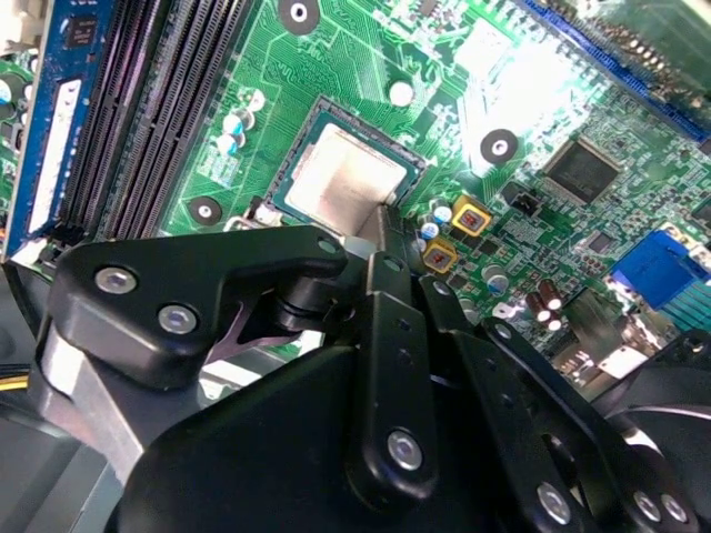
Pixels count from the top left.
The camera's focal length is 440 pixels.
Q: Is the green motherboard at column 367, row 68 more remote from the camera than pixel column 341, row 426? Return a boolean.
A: True
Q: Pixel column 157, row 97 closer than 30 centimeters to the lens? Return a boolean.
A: True
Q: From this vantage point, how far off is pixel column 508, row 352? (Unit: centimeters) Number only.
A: 11.2
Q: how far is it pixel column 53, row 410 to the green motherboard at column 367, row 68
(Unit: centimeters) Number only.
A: 11.9
